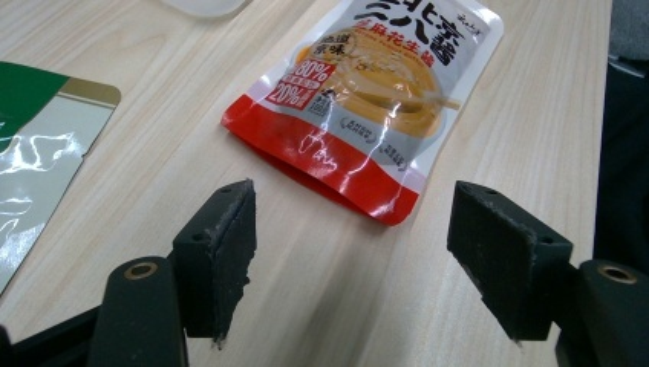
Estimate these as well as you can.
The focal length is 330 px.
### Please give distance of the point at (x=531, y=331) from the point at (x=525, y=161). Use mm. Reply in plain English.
In the real scene, the point at (x=531, y=331) and the point at (x=525, y=161) are separated by 119 mm, point to point.

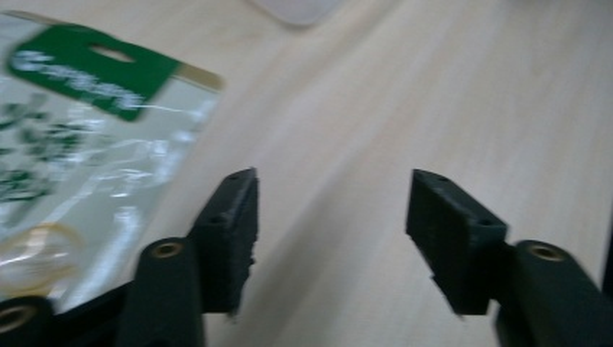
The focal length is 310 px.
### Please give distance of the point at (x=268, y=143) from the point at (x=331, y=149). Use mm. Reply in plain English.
In the real scene, the point at (x=268, y=143) and the point at (x=331, y=149) are separated by 35 mm, point to point.

